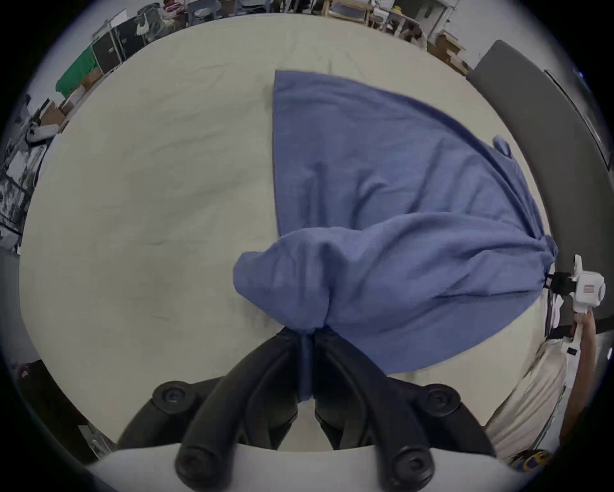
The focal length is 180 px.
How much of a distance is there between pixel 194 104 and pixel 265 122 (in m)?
0.095

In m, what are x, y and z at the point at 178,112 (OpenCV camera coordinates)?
(-0.142, -0.148, 0.130)

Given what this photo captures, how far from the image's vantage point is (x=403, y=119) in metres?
0.165

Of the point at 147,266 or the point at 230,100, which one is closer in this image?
the point at 147,266

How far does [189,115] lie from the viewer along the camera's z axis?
131mm

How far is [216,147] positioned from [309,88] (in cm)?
13.2

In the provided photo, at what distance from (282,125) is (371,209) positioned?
0.395ft

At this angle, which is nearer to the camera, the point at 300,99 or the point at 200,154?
the point at 200,154

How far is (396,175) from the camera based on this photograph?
151 millimetres

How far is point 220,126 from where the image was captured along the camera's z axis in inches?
5.22

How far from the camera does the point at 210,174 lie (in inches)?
4.95

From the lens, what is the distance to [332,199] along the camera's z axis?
144mm

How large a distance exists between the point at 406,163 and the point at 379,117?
67mm

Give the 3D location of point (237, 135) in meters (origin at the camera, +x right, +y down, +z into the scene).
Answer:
(-0.062, -0.098, 0.134)

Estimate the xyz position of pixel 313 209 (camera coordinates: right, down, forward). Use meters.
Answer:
(0.005, -0.030, 0.144)

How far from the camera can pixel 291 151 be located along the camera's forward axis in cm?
15.1

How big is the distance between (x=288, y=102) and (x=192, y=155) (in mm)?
120

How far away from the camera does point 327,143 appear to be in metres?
0.154

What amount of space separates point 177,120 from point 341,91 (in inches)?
7.34

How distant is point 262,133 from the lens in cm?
13.9

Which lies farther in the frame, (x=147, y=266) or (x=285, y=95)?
(x=285, y=95)
